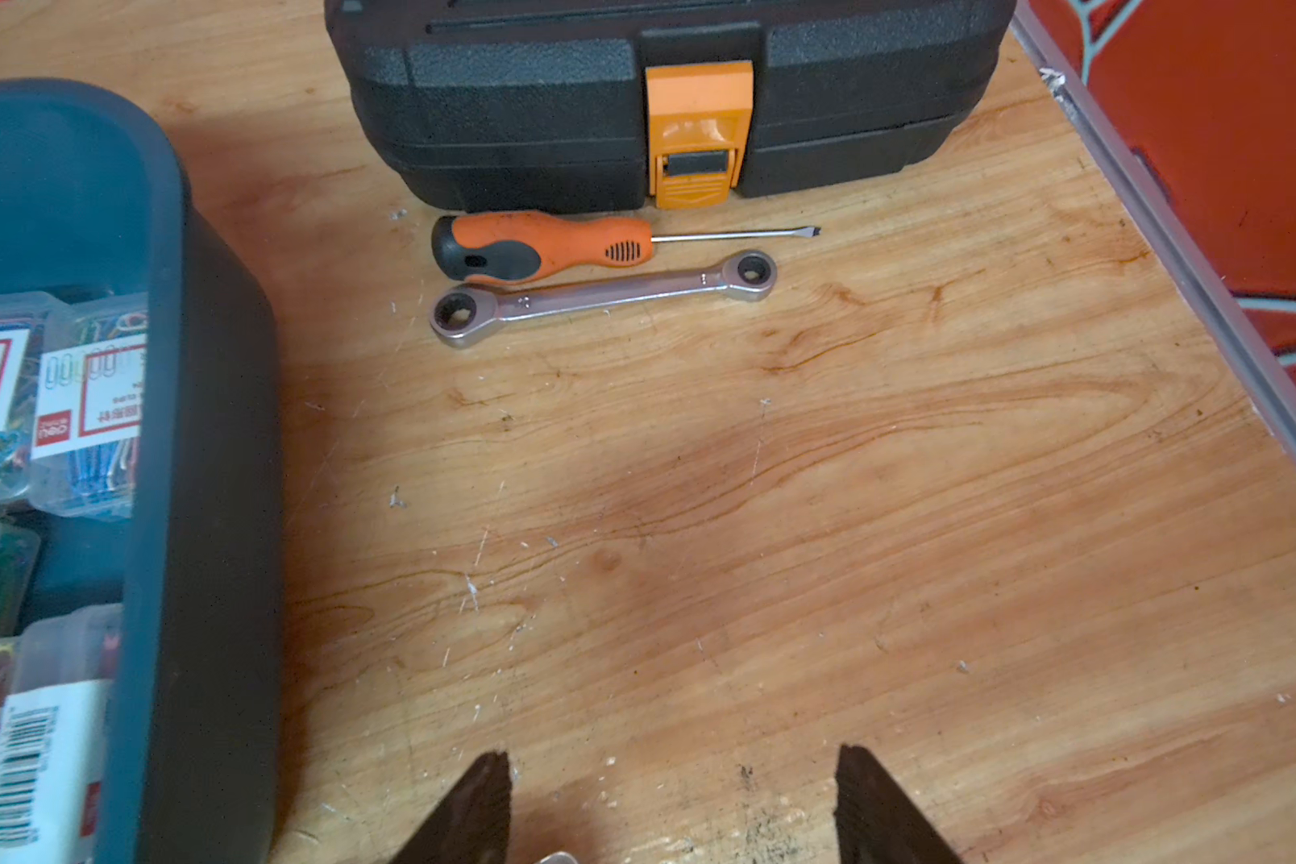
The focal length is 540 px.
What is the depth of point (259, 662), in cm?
15.5
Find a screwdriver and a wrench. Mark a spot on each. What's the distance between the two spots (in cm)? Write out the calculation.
Screwdriver: at (542, 248), depth: about 20.8 cm
Wrench: at (600, 297), depth: about 21.9 cm
Offset in the image plane: about 2.5 cm
Depth offset = 21.9 - 20.8 = 1.1 cm
Distance = sqrt(offset in the image plane^2 + depth offset^2) = sqrt(2.5^2 + 1.1^2) = 2.7 cm
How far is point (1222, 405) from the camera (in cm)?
21.7
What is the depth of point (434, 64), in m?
0.174
